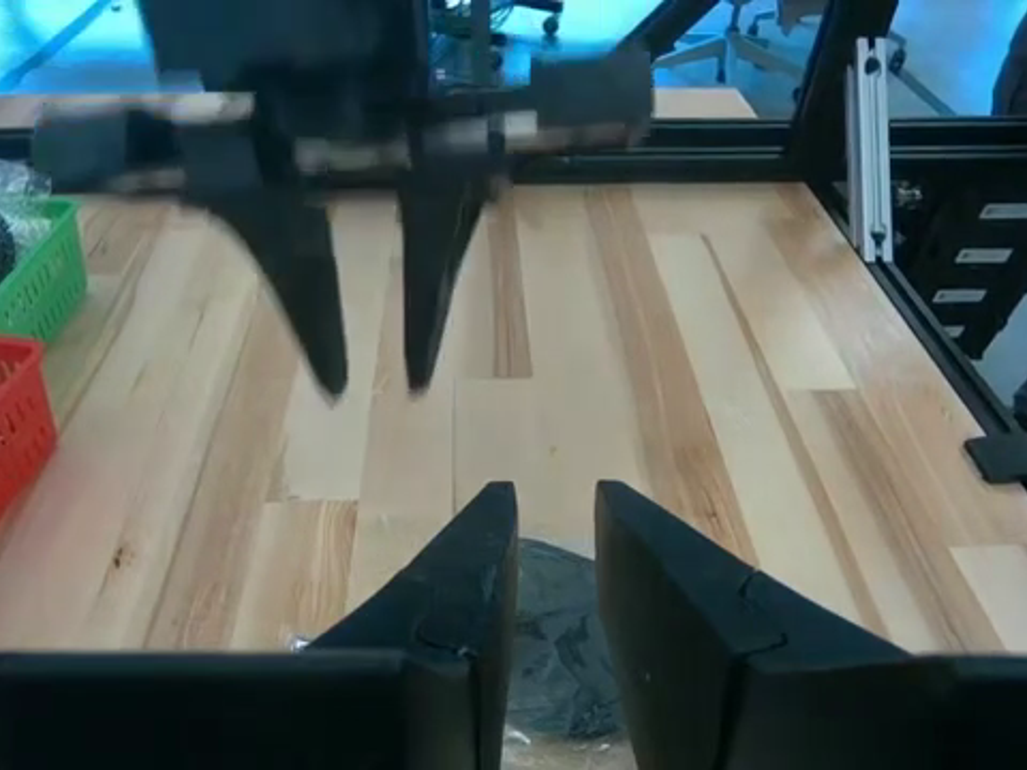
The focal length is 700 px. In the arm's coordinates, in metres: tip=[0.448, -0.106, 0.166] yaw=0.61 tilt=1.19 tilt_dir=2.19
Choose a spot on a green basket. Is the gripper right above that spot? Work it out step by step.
Green basket: at (33, 302)
Going straight down, the gripper lands: below the picture
Offset right in the picture ~ -0.268 m
Offset up in the picture ~ 0.242 m
Picture right, in the arm's axes = (cos(yaw), sin(yaw)) = (cos(0.61), sin(0.61)) = (0.820, 0.573)
Picture up, in the arm's axes = (-sin(yaw), cos(yaw)) = (-0.573, 0.820)
Move = offset right * picture right + offset up * picture up = -0.268 * (0.820, 0.573) + 0.242 * (-0.573, 0.820) = (-0.358, 0.045) m
Target = tip + move = (0.448, -0.106) + (-0.358, 0.045) = (0.090, -0.061) m
Length of the move = sqrt((-0.358)**2 + 0.045**2) = 0.361 m
Lined up (within 0.02 m)? 0.361 >= 0.02, so no
